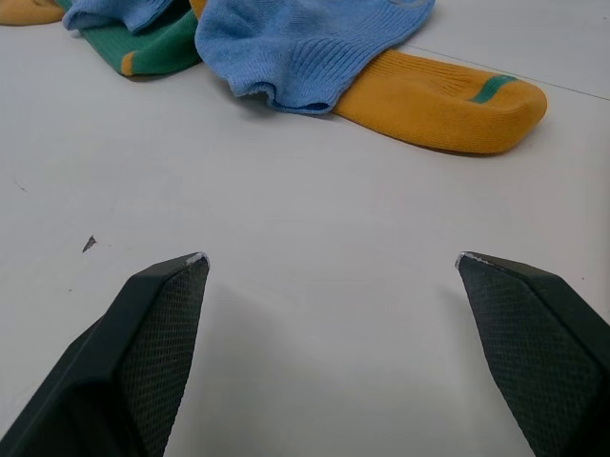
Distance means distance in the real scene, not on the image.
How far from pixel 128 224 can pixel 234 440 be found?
0.279 feet

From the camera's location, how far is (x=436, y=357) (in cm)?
10.6

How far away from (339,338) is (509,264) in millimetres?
50

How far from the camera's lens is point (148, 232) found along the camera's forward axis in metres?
0.13

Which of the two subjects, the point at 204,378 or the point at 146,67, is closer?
the point at 204,378

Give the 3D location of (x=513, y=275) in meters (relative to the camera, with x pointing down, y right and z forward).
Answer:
(0.010, 0.044, 0.078)

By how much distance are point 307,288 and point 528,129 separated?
0.425 feet

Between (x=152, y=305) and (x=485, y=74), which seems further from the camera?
(x=485, y=74)

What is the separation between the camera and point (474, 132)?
165mm

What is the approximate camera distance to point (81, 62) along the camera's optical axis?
8.42 inches

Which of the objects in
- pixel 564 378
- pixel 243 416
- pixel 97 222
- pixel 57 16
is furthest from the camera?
pixel 57 16

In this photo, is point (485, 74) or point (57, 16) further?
point (57, 16)

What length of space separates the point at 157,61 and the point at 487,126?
17.2 centimetres

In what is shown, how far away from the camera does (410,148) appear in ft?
0.55

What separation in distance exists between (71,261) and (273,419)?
86 millimetres

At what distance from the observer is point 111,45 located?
0.720 ft

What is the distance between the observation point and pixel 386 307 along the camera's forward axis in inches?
4.61

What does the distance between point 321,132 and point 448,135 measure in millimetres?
57

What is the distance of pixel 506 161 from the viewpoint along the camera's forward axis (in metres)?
0.16

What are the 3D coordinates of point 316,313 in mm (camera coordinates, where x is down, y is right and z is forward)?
(27, 4, 115)

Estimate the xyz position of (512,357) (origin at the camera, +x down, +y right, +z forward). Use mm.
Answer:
(28, 44, 78)

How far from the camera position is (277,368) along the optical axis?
10.3 centimetres

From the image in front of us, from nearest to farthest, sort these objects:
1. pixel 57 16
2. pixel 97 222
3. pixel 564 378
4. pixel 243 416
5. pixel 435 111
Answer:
pixel 564 378 → pixel 243 416 → pixel 97 222 → pixel 435 111 → pixel 57 16
